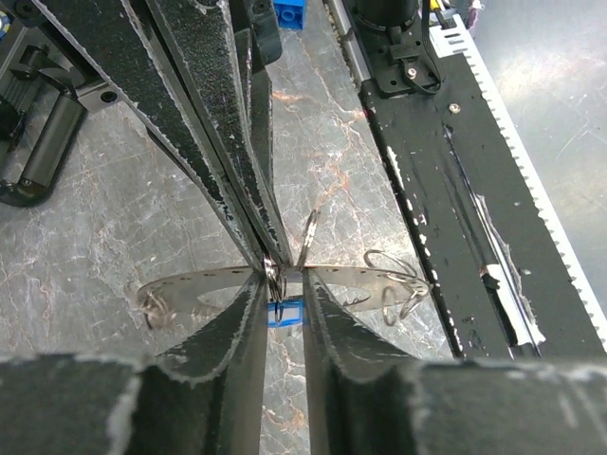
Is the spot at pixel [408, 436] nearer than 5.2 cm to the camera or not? yes
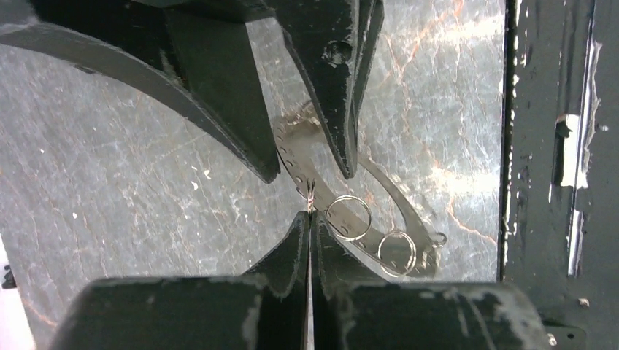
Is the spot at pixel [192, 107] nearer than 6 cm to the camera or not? no
